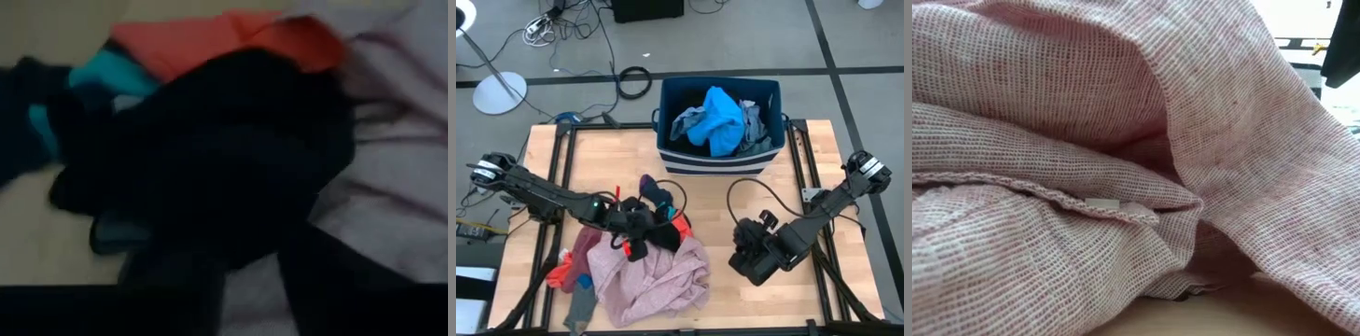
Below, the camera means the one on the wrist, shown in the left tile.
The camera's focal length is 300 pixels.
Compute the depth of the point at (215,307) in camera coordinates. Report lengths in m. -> 0.073 m
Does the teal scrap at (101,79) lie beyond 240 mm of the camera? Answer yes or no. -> no
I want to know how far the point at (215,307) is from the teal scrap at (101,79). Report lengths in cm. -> 14.2 cm
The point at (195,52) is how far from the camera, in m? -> 0.157 m
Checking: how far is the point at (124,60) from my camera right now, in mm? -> 170 mm
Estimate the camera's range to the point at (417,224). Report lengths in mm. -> 123 mm
